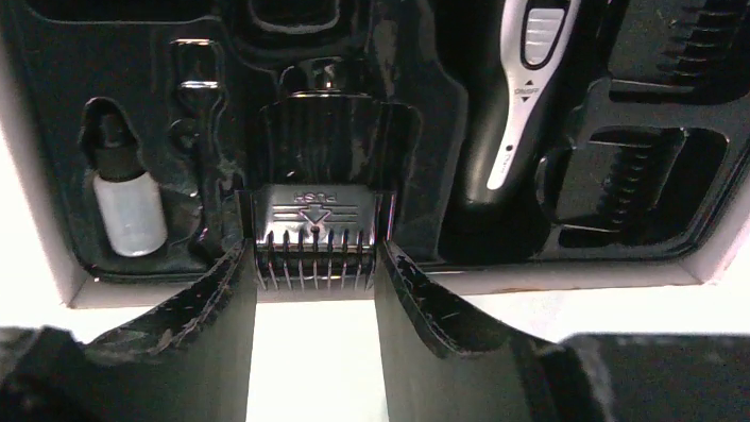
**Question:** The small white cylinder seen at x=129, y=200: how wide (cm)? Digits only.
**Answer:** 2.1

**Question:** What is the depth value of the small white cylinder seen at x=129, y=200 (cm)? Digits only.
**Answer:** 16.1

